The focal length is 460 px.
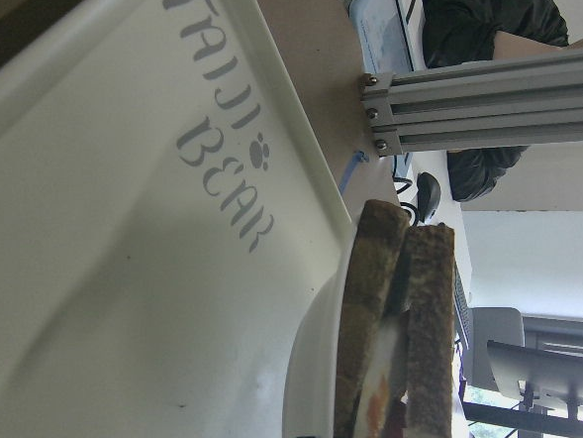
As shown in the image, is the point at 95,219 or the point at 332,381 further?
the point at 95,219

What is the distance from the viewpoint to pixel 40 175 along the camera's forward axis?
141 millimetres

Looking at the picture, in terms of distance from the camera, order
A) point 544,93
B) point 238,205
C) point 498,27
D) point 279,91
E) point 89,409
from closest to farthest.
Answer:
1. point 89,409
2. point 238,205
3. point 279,91
4. point 544,93
5. point 498,27

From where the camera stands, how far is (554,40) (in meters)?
1.158

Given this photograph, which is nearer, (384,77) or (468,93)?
(468,93)

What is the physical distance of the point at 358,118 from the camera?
372 millimetres

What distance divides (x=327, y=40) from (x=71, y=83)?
214 mm

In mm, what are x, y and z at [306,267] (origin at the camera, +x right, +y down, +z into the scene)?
(9, 31, 295)

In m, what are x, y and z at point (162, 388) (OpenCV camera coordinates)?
(-0.052, 0.069, 0.186)

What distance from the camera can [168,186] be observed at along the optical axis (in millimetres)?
189

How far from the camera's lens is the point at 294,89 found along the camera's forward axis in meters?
0.257

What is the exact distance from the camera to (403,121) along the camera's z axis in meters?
0.378

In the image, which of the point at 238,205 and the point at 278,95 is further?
the point at 278,95

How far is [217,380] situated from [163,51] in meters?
0.148

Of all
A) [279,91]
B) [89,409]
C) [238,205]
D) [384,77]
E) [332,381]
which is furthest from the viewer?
[384,77]

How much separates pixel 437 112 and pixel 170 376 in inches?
10.97

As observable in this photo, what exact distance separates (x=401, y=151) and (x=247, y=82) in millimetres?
200

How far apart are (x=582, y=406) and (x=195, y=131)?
46.30 inches

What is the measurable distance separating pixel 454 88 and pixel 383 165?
0.341ft

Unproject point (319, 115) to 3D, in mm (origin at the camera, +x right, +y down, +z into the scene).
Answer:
(19, -70, 312)

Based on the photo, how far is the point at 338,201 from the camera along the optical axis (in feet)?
1.031

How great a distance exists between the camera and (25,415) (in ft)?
0.448

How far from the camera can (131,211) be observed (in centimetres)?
17.2
